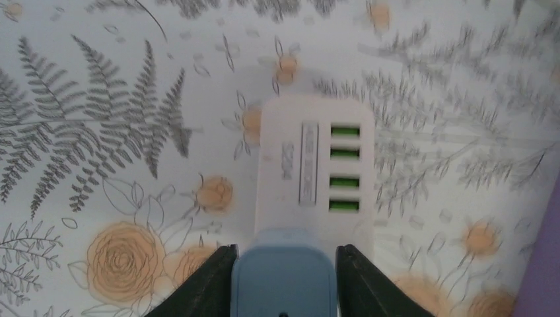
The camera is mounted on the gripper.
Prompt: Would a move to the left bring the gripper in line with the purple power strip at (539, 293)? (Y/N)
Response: N

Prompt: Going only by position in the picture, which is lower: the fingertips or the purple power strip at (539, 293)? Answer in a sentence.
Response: The purple power strip at (539, 293) is lower in the picture.

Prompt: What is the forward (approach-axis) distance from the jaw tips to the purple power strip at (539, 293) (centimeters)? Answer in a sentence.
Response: In the pointing direction, the distance still to close between the jaws and the purple power strip at (539, 293) is 2.2 centimeters.

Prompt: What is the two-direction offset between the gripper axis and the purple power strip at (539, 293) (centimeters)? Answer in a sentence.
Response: To center the purple power strip at (539, 293) on the tool axis, the gripper moves 11.7 centimeters to the right and 4.1 centimeters down.

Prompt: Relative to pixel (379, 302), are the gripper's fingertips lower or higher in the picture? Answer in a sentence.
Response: In the picture, the gripper's fingertips appear higher than pixel (379, 302).

